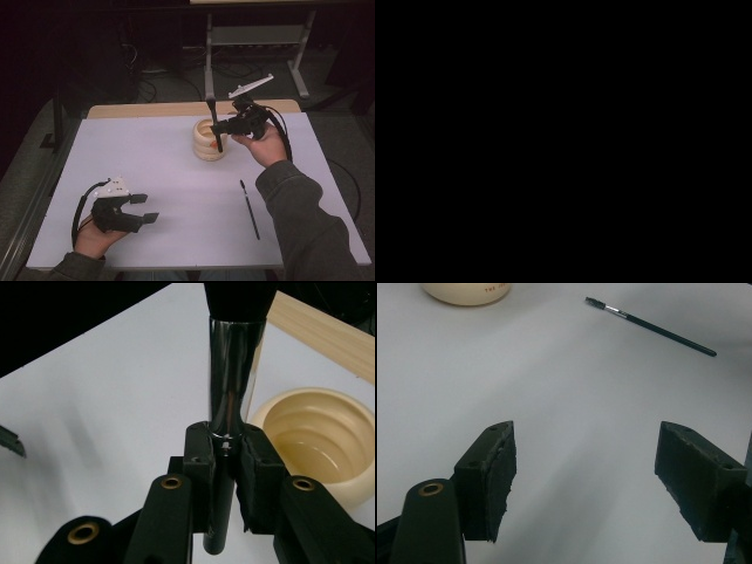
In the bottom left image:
For the brush at column 233, row 371 and the cup at column 324, row 441, whose distance to the camera is larger?
[A] the brush
[B] the cup
B
What distance is the point at column 28, row 442 from the camera at?
[A] 0.378 meters
[B] 0.254 meters
[C] 0.560 meters
A
If I'm looking through this camera, how far away is the point at column 364, row 437?
[A] 0.193 meters
[B] 0.424 meters
A
From the camera, how far is the point at column 68, row 428?
[A] 0.115 meters
[B] 0.208 meters
[C] 0.375 meters
C
